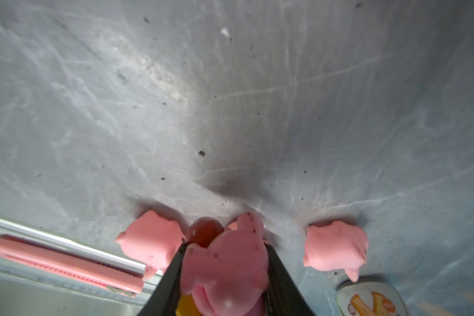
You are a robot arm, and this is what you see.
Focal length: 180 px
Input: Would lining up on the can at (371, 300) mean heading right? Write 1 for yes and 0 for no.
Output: 1
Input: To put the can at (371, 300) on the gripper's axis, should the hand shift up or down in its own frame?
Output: down
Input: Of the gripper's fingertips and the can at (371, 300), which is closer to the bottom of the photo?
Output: the can at (371, 300)
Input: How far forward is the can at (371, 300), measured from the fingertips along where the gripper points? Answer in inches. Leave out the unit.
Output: 1.4
